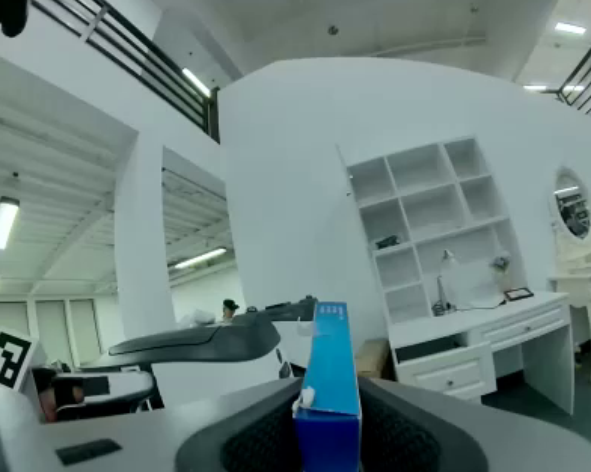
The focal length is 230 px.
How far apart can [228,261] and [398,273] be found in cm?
366.9

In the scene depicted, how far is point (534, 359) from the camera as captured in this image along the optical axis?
0.90 metres

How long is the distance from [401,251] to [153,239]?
1605 millimetres

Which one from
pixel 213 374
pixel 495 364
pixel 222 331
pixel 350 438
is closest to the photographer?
pixel 350 438

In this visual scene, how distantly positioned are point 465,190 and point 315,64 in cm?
197.8

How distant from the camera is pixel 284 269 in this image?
6.157 feet

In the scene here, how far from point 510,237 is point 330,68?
88.24 inches

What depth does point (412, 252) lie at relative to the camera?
1.38 m

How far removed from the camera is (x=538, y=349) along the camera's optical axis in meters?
0.87

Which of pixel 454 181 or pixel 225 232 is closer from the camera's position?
pixel 454 181

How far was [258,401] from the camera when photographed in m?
0.07

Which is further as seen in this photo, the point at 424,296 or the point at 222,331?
the point at 424,296

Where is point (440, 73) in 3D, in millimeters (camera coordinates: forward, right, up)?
(1656, 1269, 1576)

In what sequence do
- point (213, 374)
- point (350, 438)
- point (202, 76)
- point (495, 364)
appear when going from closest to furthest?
point (350, 438), point (213, 374), point (495, 364), point (202, 76)

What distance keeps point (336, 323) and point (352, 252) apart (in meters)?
1.62

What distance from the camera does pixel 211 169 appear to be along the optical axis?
2.19 metres

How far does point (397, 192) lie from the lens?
4.594ft

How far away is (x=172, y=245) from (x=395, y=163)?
13.502 feet

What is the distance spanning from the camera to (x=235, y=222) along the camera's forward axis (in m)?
2.15

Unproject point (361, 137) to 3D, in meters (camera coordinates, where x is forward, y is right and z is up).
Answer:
(1.821, 0.530, 0.840)

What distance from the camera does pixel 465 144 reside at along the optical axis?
1.32 metres

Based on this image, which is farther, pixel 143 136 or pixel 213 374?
pixel 143 136

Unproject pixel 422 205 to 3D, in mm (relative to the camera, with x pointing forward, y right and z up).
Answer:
(1536, 938, 247)
